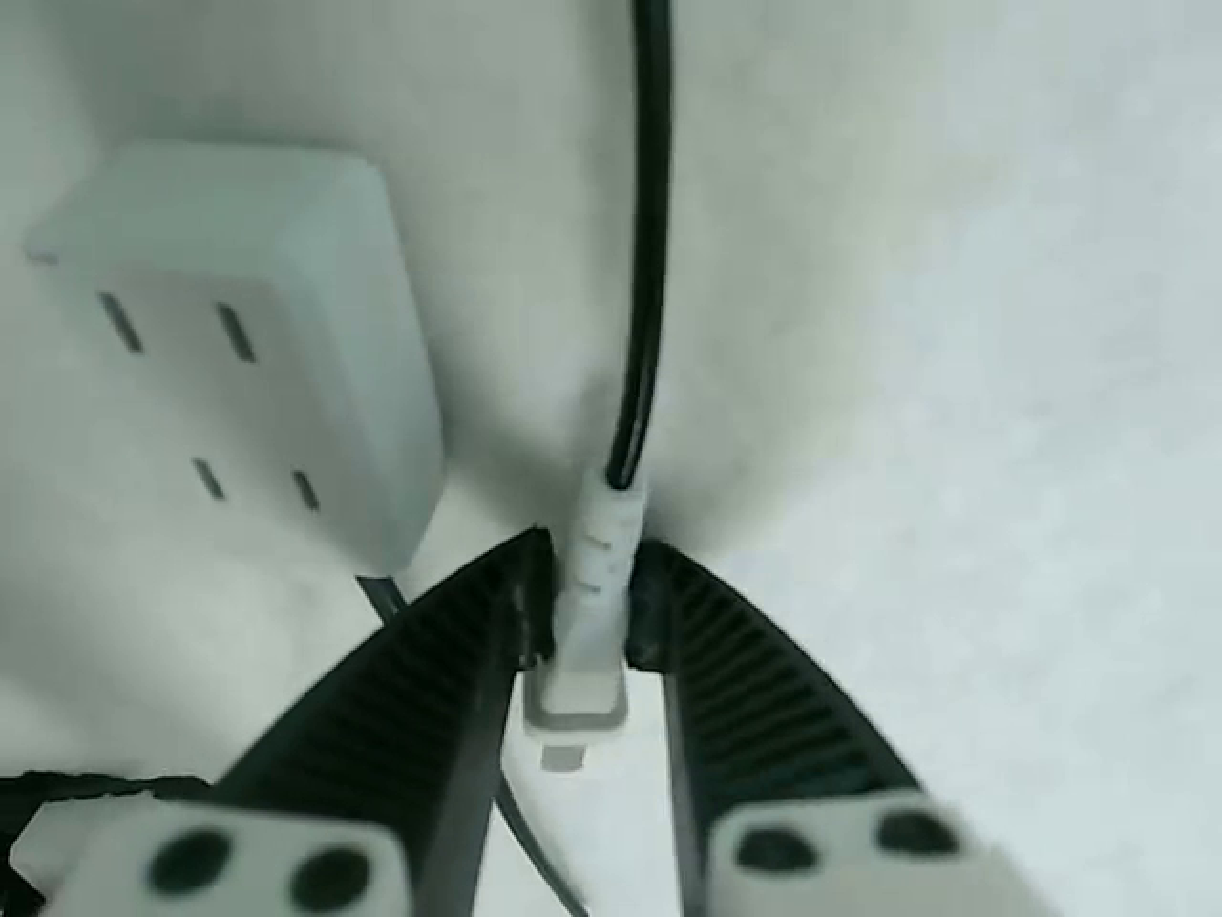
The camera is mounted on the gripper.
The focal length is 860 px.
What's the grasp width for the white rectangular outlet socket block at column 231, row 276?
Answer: 0.032 meters.
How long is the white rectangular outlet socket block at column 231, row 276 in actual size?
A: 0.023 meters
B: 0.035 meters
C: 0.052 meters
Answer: C
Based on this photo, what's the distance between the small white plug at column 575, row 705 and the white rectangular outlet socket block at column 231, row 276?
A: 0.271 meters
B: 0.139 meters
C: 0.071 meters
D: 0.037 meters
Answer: C
